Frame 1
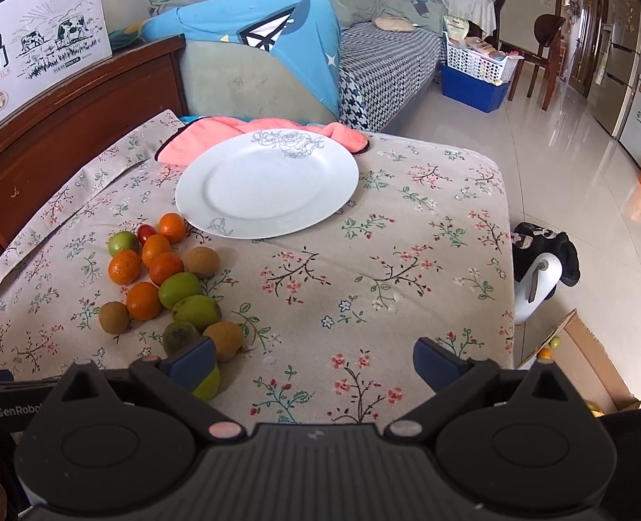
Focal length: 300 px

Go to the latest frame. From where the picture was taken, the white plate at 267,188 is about 330 millimetres away.
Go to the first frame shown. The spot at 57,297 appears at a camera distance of 238 millimetres.
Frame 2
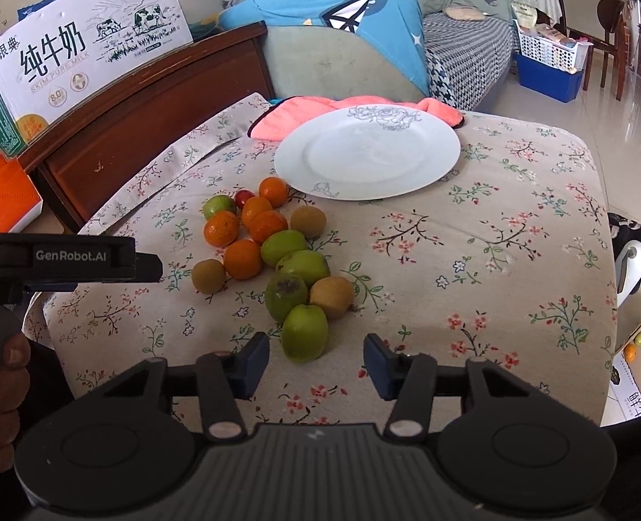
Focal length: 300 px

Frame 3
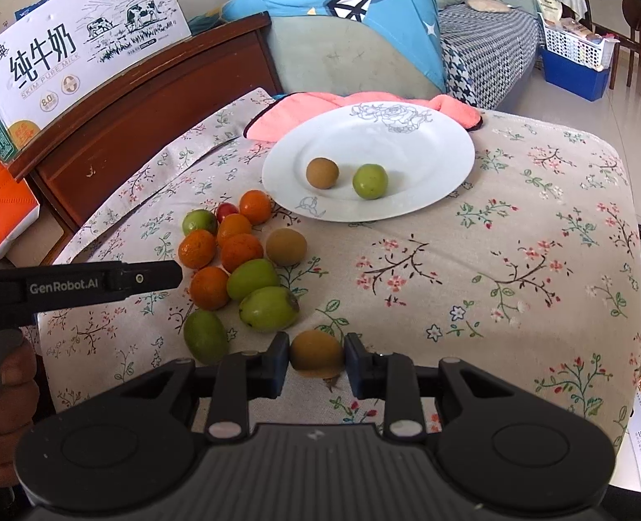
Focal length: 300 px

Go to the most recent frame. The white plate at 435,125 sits 285 millimetres from the camera.
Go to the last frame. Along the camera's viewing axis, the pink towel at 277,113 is 376 millimetres out.
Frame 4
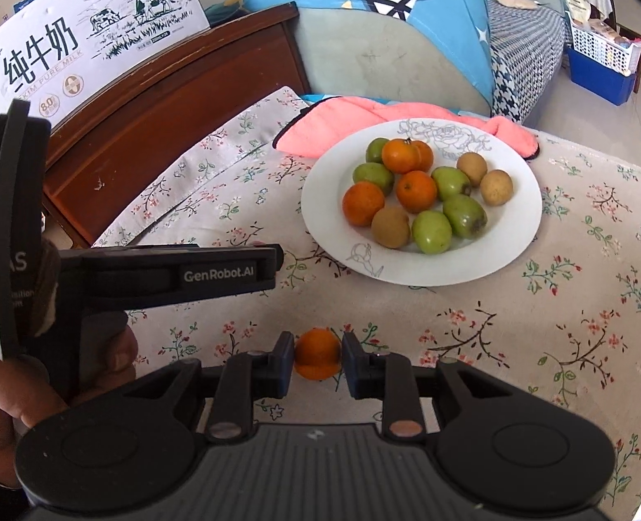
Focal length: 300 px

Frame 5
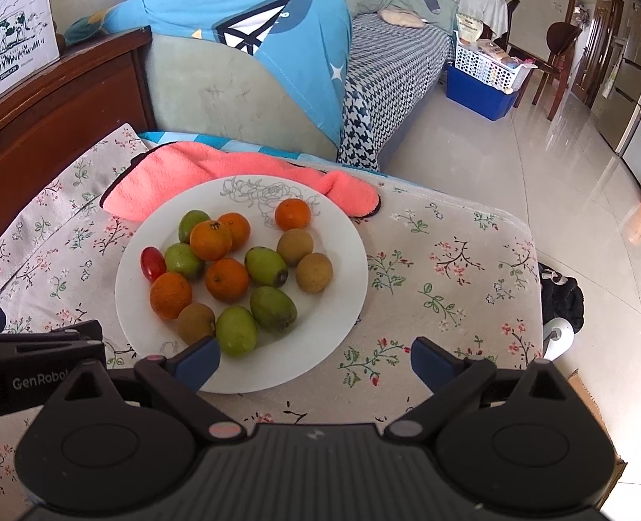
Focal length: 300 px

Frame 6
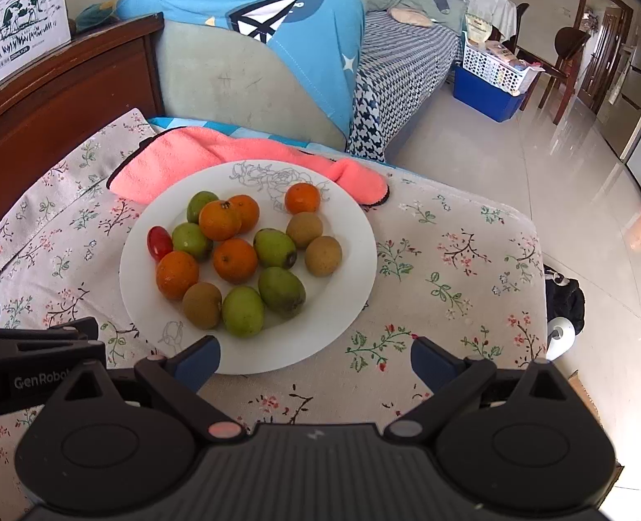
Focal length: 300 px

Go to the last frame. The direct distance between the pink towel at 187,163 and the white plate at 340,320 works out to 224 millimetres.
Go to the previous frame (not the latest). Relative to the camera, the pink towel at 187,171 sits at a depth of 295 millimetres.
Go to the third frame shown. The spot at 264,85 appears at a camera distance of 512 millimetres.
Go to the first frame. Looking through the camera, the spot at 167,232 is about 268 millimetres away.
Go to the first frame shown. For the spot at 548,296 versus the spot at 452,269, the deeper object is the spot at 548,296.
